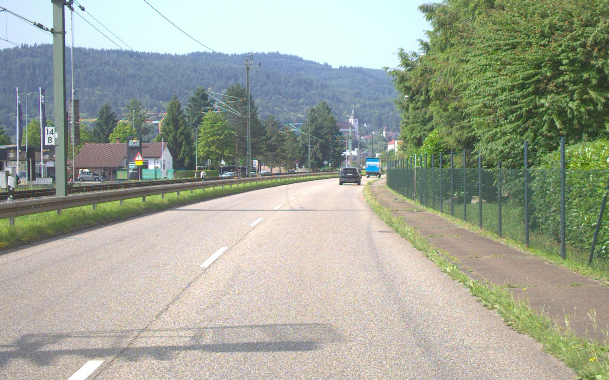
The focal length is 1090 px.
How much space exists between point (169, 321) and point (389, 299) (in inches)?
119

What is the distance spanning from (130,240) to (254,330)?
12.1 metres

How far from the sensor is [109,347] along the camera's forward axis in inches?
360

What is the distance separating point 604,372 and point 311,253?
11.6m

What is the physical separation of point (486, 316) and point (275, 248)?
918 centimetres

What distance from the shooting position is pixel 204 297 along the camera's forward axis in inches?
496

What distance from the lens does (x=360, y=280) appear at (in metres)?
14.6

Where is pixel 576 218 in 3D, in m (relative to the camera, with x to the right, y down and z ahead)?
(4.36, 0.51, 17.32)

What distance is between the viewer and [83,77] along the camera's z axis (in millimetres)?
36827

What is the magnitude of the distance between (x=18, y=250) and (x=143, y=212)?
13317mm

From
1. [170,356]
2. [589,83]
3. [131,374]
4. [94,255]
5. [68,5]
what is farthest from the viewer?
[68,5]

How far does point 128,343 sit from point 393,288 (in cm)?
508

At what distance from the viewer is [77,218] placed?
24733 mm

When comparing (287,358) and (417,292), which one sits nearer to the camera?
(287,358)

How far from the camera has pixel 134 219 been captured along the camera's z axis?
29.3m

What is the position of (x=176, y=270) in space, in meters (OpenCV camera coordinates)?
(-1.84, 1.22, 15.86)

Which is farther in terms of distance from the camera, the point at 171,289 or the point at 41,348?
the point at 171,289

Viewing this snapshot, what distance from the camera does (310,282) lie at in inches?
570

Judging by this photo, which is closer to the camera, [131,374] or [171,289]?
[131,374]

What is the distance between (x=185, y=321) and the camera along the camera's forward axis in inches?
421

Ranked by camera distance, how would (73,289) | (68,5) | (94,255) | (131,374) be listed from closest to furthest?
(131,374) → (73,289) → (94,255) → (68,5)

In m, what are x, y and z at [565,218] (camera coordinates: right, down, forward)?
(4.41, 0.54, 18.25)

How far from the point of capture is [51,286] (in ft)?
44.7
